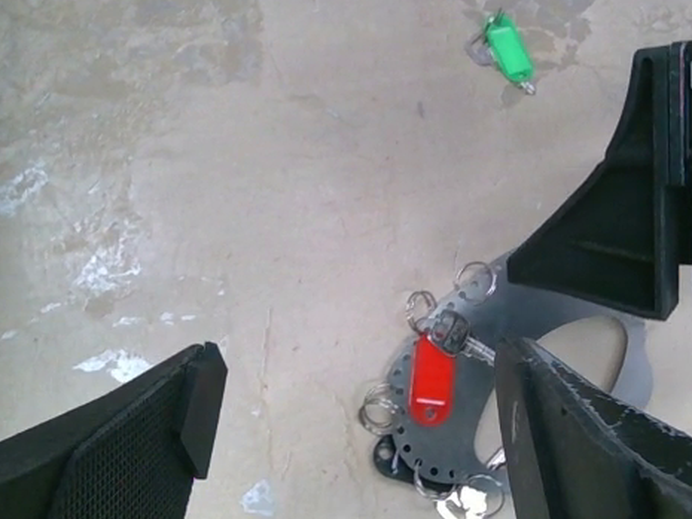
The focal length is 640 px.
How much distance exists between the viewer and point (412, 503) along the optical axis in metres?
0.329

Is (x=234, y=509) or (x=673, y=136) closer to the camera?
(x=673, y=136)

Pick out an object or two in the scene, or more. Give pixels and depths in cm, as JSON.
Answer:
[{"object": "green key", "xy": [509, 46], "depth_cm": 39.2}]

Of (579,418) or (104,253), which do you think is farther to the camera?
(104,253)

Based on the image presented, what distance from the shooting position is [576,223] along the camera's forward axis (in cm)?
26.0

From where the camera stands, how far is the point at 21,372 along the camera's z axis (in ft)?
1.068

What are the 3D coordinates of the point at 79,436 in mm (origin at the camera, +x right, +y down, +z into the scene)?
(-36, 24, 91)

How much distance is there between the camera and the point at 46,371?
32.7 cm

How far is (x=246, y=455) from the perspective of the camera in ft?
1.071

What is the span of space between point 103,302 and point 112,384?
42 mm

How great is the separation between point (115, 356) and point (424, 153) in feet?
0.663

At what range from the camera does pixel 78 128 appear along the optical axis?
0.358 metres

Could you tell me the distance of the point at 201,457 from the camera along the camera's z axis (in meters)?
0.129

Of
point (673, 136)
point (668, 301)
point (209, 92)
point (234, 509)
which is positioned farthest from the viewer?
point (209, 92)

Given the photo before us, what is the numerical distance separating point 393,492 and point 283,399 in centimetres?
7.4

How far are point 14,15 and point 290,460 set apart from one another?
11.44 inches

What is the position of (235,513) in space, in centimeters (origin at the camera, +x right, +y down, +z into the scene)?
(-5.3, 12.4, 32.0)

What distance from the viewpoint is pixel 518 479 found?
0.124 metres
